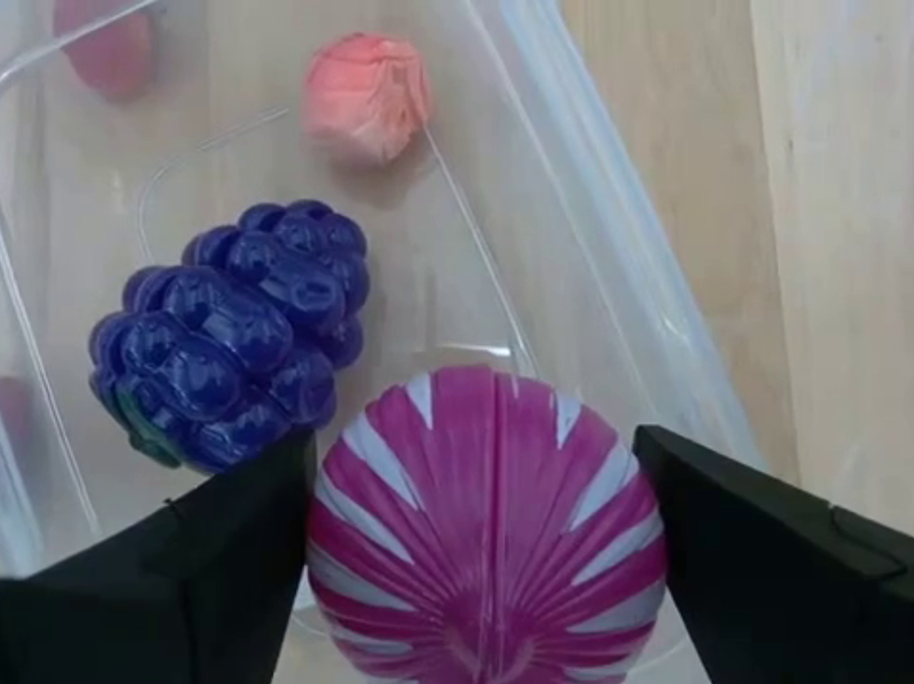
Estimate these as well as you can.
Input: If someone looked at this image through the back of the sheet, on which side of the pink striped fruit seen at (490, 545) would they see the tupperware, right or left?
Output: Right
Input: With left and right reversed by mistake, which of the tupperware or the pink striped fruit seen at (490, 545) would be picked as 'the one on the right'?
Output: The tupperware
